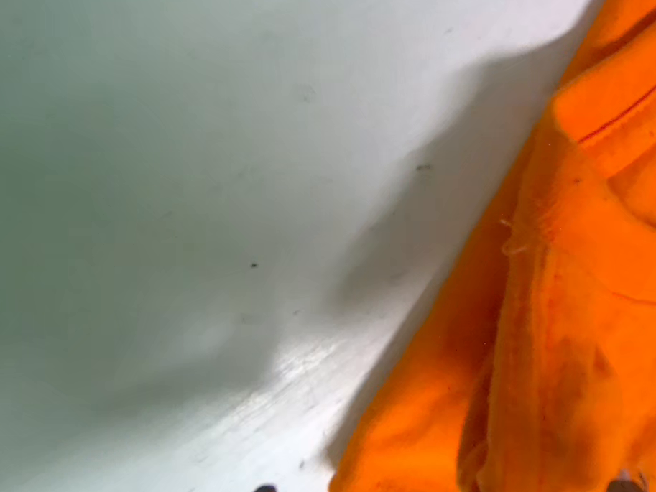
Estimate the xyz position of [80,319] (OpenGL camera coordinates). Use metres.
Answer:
(-0.046, -0.013, -0.110)

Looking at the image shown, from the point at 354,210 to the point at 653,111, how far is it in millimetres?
75

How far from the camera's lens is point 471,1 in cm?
9.6

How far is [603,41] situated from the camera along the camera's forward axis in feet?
0.32

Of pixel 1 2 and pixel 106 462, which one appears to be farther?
pixel 106 462

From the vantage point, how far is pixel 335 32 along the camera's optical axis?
0.316ft

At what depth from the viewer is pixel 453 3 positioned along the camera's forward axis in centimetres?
9.6

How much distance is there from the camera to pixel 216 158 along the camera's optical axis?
0.336 feet

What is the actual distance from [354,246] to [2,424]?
7.5 centimetres

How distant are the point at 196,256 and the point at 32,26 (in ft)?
0.15

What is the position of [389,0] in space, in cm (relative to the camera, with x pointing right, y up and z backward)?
(1.3, 4.6, -9.5)

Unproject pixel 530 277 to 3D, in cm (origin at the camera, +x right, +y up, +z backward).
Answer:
(4.0, -0.6, -8.9)

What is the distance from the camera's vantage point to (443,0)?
9.6cm

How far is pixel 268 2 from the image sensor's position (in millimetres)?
94

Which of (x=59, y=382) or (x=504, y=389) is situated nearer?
(x=504, y=389)

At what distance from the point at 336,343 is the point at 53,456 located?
2.35 inches

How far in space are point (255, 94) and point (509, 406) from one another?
75mm

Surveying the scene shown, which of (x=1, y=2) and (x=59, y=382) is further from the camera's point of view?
(x=59, y=382)

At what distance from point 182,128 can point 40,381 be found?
0.180ft

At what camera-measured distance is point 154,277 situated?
109 mm

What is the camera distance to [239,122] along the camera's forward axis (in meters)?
0.10
